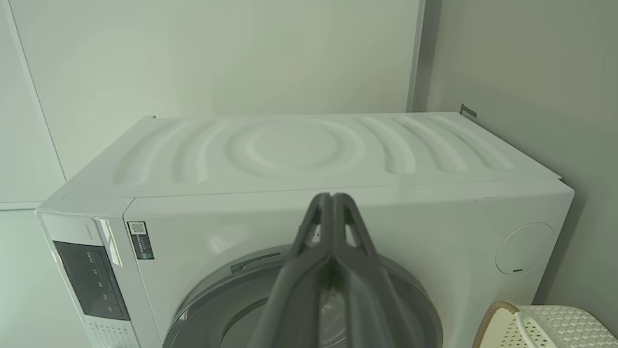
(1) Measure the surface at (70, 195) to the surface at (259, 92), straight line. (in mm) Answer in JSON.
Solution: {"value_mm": 656}
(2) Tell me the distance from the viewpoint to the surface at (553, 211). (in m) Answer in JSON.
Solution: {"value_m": 0.529}
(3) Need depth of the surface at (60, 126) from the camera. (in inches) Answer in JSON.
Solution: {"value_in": 41.2}
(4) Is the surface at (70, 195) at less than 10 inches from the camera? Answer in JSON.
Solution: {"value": false}
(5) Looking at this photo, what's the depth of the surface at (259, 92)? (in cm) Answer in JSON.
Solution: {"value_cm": 107.1}
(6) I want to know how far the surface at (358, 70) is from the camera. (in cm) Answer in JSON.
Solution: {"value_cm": 107.3}
